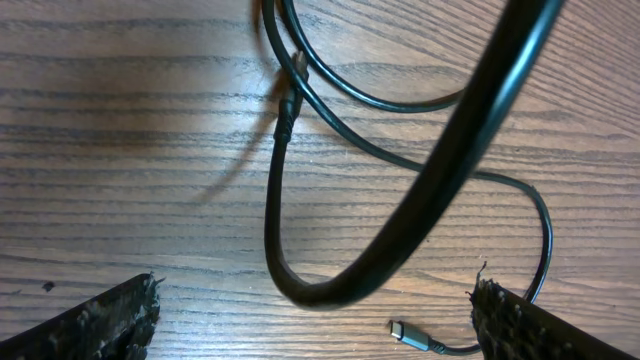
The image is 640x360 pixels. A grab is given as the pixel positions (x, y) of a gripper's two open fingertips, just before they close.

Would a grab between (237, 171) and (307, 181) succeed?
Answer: Yes

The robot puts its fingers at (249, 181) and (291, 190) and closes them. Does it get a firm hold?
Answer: Yes

